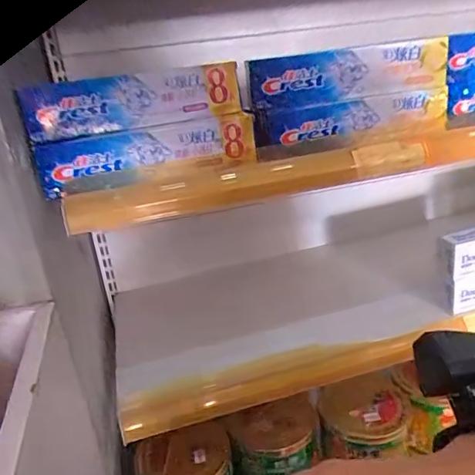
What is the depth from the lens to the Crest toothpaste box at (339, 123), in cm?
55.1
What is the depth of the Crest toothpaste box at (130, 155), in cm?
49.2
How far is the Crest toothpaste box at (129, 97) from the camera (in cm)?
48.9
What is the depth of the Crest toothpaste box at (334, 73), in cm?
54.6
